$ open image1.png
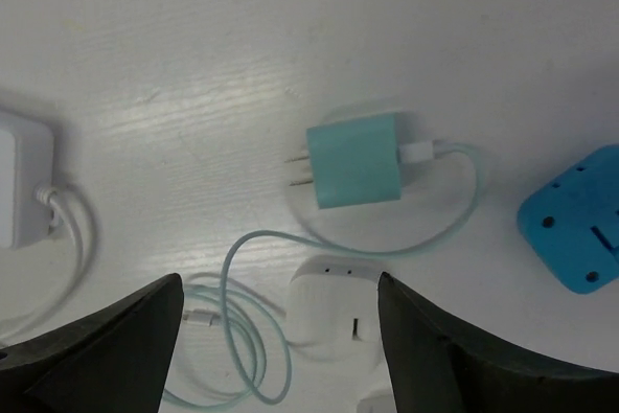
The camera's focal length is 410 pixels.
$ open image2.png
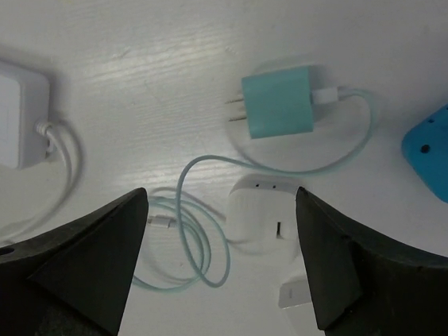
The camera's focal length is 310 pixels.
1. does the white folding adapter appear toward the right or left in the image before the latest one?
left
